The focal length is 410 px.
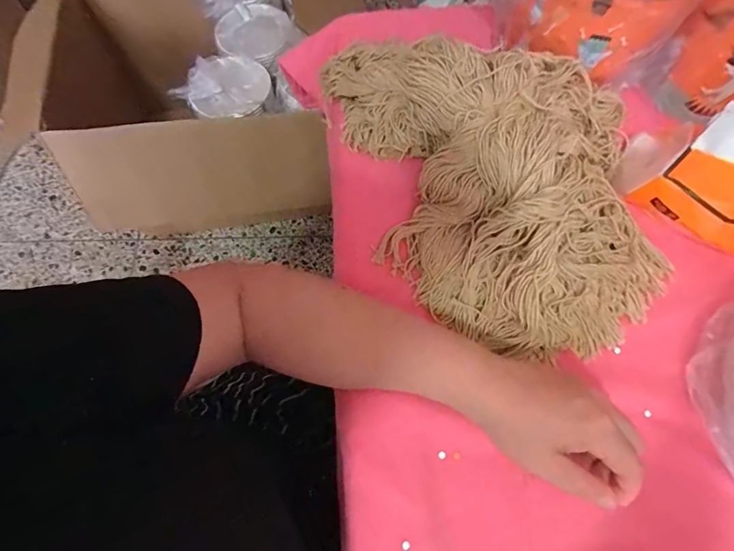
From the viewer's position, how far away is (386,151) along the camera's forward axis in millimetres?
403

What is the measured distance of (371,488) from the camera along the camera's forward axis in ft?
1.02

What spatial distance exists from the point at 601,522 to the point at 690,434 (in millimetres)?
101

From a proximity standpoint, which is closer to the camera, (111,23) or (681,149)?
(681,149)

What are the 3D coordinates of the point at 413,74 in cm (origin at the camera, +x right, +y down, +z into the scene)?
(4.1, -17.8, 35.9)

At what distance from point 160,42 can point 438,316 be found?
4.197ft

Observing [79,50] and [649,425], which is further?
[79,50]

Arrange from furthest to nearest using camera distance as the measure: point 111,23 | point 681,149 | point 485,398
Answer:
1. point 111,23
2. point 681,149
3. point 485,398

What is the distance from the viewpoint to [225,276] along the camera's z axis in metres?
0.32

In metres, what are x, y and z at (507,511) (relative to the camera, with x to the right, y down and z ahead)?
(0.106, 0.179, 0.307)

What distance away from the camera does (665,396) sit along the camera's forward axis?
338 millimetres

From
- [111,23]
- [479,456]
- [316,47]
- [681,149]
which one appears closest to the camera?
[479,456]

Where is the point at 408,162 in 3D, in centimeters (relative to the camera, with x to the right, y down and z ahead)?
(4.2, -11.3, 40.7)

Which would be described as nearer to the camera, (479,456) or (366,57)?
(479,456)

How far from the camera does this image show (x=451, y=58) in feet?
1.12

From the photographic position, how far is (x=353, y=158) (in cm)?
41.4

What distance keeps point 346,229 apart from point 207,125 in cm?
52.4

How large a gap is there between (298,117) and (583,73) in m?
0.59

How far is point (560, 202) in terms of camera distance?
12.42 inches

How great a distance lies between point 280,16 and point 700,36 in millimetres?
761

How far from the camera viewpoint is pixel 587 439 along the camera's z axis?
25.9 centimetres

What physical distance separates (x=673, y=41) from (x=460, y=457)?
1.502 feet

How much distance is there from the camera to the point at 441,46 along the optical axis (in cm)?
34.9
